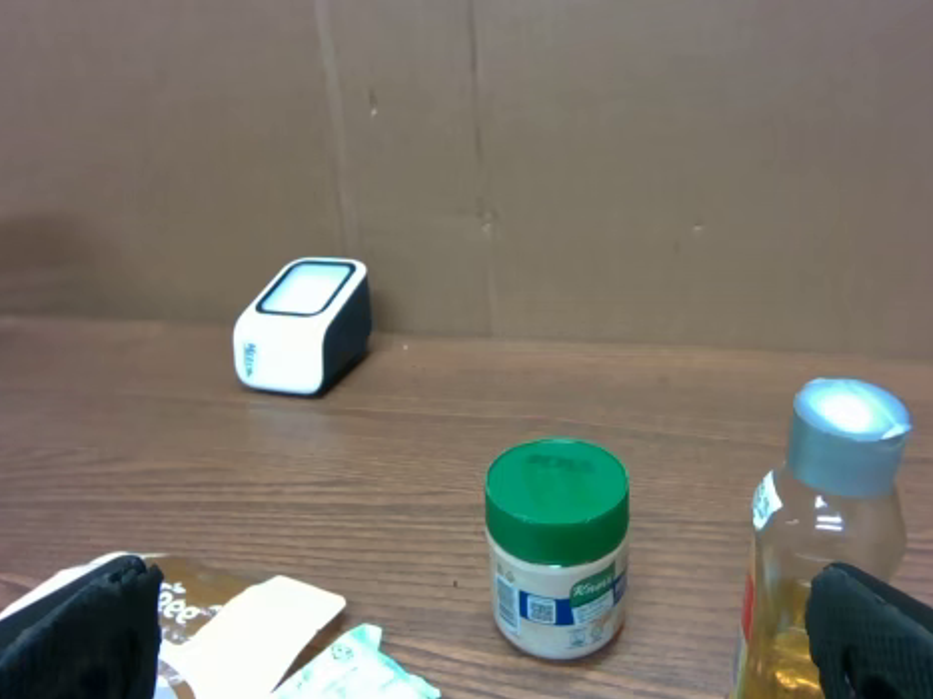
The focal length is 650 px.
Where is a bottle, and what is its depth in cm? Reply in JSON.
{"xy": [828, 506], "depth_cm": 18.9}
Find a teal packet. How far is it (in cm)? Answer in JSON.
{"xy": [352, 682], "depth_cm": 27.0}
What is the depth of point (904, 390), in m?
0.52
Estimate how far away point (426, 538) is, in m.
0.39
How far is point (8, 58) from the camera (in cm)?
66.9
